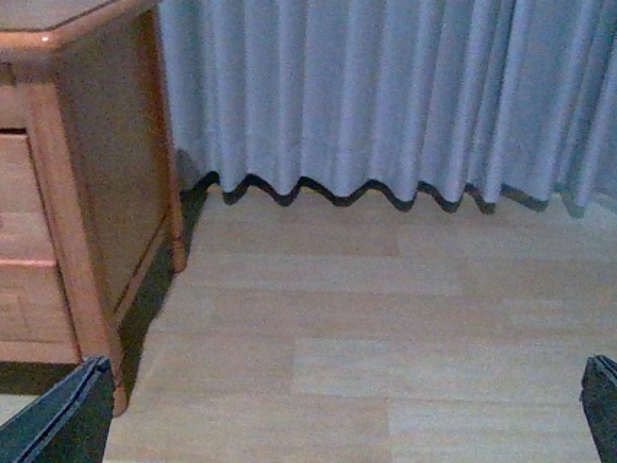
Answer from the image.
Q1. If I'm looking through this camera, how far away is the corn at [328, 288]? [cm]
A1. I can't find the corn in this picture.

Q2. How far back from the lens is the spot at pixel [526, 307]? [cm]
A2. 100.9cm

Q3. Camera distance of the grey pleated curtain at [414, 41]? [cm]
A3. 107.8cm

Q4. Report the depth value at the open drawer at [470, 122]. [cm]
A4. This photo doesn't show any open drawer.

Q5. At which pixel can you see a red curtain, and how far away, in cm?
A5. I can't answer that: there isn't a red curtain in the photo.

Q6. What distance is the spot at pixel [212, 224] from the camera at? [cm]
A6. 125.0cm

